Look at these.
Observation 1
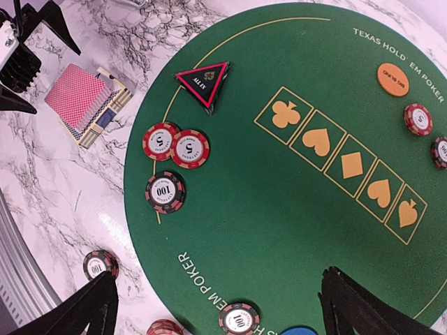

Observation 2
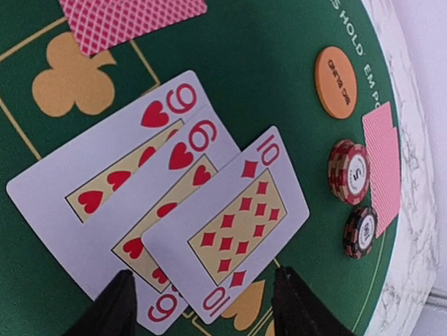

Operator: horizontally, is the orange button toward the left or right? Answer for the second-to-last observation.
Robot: right
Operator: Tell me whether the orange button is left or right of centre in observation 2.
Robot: right
